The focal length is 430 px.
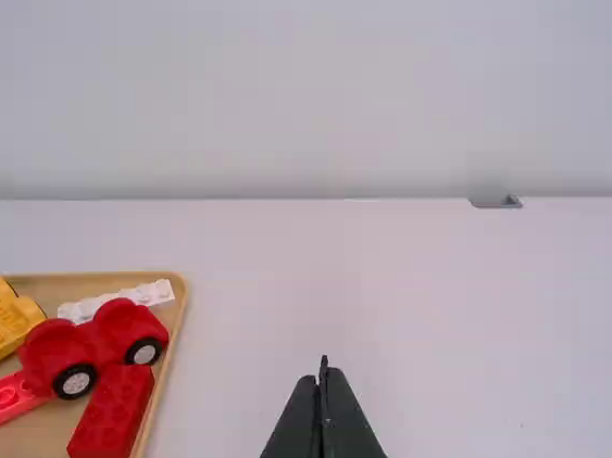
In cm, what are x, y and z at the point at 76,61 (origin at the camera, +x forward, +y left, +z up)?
(50.9, 26.9, 19.7)

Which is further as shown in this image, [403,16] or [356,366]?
[403,16]

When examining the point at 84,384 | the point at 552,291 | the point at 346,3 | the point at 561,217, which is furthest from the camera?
the point at 561,217

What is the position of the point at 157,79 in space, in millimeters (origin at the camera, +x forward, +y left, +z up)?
(520, 179, 180)

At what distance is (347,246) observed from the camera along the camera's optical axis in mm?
473

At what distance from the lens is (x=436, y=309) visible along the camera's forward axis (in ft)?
1.26

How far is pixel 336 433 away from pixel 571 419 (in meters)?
0.30

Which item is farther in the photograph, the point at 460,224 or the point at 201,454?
the point at 460,224

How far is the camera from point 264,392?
0.31 m

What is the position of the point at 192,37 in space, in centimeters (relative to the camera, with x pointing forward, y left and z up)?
(49.6, 13.0, 22.1)

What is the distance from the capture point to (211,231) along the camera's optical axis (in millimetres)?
502

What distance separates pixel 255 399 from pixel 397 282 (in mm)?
185

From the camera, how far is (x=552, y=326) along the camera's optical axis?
0.36m

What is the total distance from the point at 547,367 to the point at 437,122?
1.094 ft

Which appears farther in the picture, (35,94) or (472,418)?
(35,94)

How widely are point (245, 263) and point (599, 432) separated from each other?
33.1 cm

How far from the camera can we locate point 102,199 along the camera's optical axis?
1.970 ft

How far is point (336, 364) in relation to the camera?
13.10 inches

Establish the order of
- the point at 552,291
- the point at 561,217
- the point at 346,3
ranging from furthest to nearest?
the point at 561,217 > the point at 346,3 > the point at 552,291

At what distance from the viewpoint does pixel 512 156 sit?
0.57 meters

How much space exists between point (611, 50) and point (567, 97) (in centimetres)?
6.5

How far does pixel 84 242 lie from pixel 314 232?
10.25 inches

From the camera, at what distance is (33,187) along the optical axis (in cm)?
59.1
